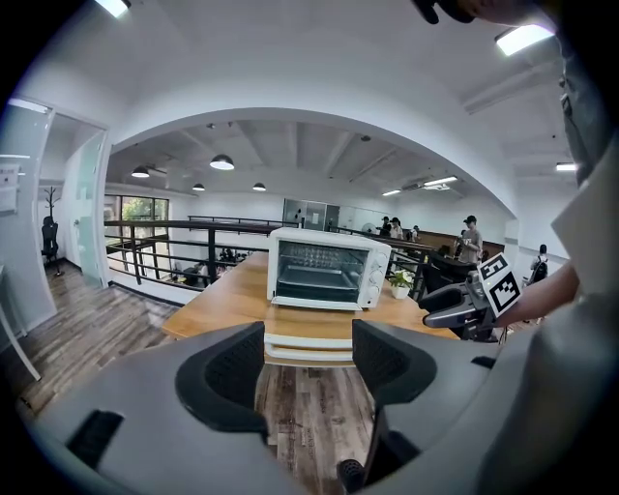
Query: Estimate the true distance between the surface at 385,212 and the surface at 343,127. Give it in m.
Result: About 5.40 m apart.
Query: the depth at the surface at 210,259, in m?
Result: Roughly 1.38 m.
Query: which is deeper the surface at 385,203 or the surface at 343,127
Result: The surface at 385,203 is more distant.
Query: How far is the surface at 328,292 from me, looking through this camera, in m?
Result: Depth: 0.57 m.
Query: please estimate depth for the surface at 284,303
Give it in m.
Result: It's roughly 0.50 m from the lens.
Query: How much distance separates the camera from the surface at 419,290, in m?
Result: The surface at 419,290 sits about 1.63 m away.
Query: How far away does the surface at 385,212 sit from the point where this was shot, in m?
Result: It's roughly 5.79 m from the lens.
Query: What's the straight distance from the surface at 210,259 over to the surface at 328,292, in m?
Result: Estimated: 1.37 m.
